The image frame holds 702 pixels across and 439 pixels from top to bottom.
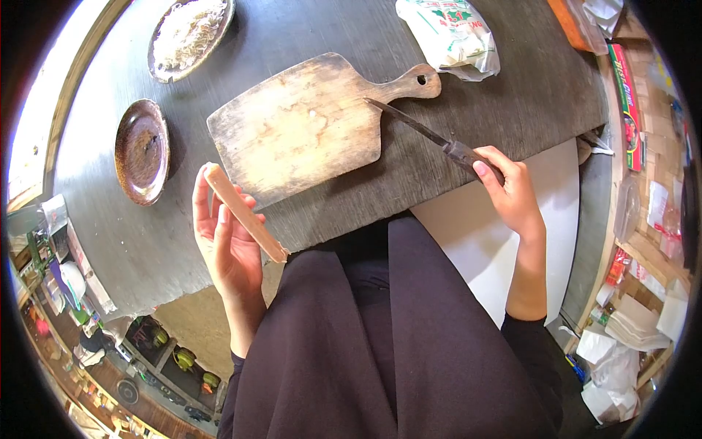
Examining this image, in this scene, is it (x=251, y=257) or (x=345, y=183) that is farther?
(x=345, y=183)

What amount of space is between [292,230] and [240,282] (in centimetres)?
14.5

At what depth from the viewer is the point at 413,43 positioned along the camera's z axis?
0.235 metres

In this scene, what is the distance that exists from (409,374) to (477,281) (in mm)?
445

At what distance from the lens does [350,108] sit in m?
0.260

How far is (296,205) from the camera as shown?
32.3 cm

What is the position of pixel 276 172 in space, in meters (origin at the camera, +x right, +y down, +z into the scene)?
(-0.106, -0.060, 0.289)

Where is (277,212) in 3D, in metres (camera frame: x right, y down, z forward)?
(-0.116, -0.006, 0.326)

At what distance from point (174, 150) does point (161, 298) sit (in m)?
0.427

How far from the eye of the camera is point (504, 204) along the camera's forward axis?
0.735ft

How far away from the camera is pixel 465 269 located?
0.491 m

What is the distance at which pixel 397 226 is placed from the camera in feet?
1.048

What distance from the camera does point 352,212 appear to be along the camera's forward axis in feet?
1.071

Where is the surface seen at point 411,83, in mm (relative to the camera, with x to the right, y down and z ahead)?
(72, -170, 246)

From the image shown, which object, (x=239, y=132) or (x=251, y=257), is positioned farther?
(x=239, y=132)

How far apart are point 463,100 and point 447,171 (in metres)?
0.109

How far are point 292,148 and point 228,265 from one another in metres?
0.168

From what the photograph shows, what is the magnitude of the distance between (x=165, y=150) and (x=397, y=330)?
16.09 inches

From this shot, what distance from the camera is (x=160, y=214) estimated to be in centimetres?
31.4

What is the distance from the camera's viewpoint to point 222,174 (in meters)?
0.158
